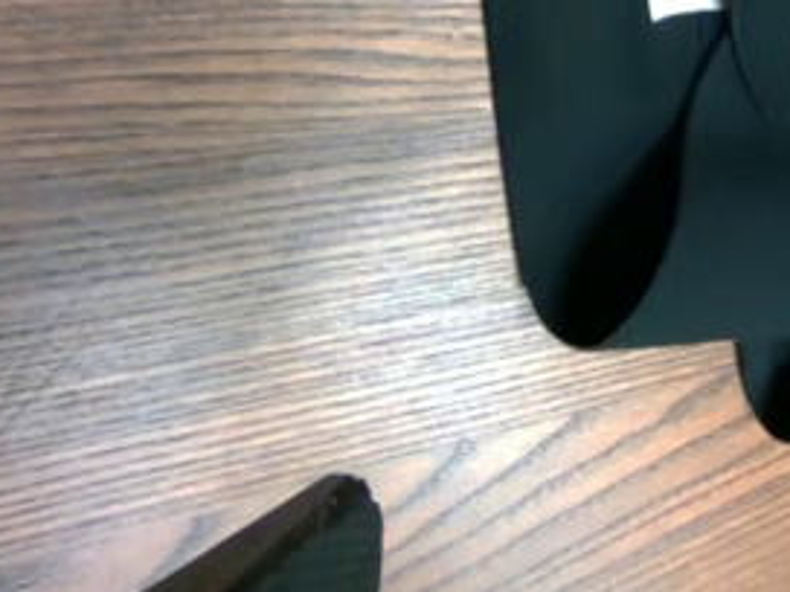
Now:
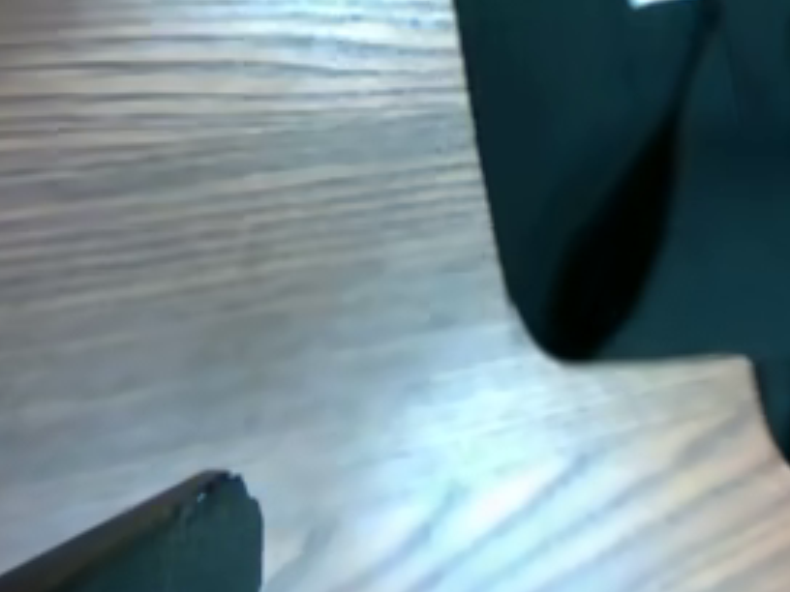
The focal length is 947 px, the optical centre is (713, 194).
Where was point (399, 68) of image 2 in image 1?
[430, 77]
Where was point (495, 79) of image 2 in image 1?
[517, 88]
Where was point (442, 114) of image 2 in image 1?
[468, 118]
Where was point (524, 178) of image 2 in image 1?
[539, 176]
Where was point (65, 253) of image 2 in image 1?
[122, 244]
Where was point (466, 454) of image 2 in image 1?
[473, 412]
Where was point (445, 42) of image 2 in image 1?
[474, 53]
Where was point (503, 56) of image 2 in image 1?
[527, 67]
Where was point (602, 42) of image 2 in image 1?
[620, 53]
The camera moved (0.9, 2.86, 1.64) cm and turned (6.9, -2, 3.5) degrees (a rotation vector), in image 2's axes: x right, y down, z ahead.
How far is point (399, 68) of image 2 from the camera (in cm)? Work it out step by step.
Same point in image 1: (430, 77)
Lens distortion: small
With the camera's turn undone = (430, 77) rotated by (-6.9, 2, -3.5) degrees = (464, 208)
Parallax in y = 208 - 68 = 140 px
Pixels from centre = 208 - 194 = 14 px
Depth = (focal length * move down - pixels from centre * move ahead) / parallax = (947 * 2.86 - 14 * 1.64) / 140 = (2708.42 - 22.96) / 140 = 2685.46 / 140 = 19.2 cm
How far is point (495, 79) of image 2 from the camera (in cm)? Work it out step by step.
Same point in image 1: (517, 88)
Lens distortion: small
With the camera's turn undone = (517, 88) rotated by (-6.9, 2, -3.5) degrees = (550, 214)
Parallax in y = 214 - 79 = 135 px
Pixels from centre = 214 - 194 = 20 px
Depth = (focal length * move down - pixels from centre * move ahead) / parallax = (947 * 2.86 - 20 * 1.64) / 135 = (2708.42 - 32.8) / 135 = 2675.62 / 135 = 19.8 cm
